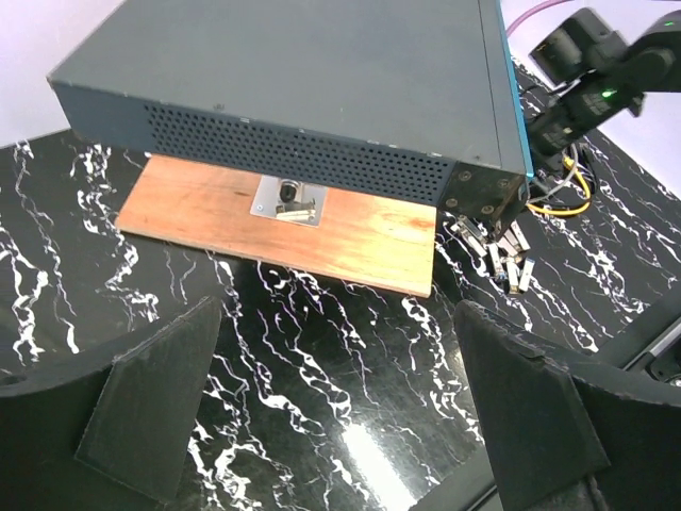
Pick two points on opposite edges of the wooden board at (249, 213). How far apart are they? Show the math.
Real size ≈ 44.2 cm
Edge pixels: (133, 189), (433, 253)
Size in pixels = sqrt((433 - 133)^2 + (253 - 189)^2) = 307 px
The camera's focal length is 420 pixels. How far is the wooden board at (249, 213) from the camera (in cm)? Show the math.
Depth = focal length * real size / size in pixels = 420 * 44.2 / 307 = 60.5 cm
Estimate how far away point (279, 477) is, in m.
0.446
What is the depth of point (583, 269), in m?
0.638
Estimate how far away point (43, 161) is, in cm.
60.4
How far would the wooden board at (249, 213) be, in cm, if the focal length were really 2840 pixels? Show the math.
Depth = focal length * real size / size in pixels = 2840 * 44.2 / 307 = 408.9 cm
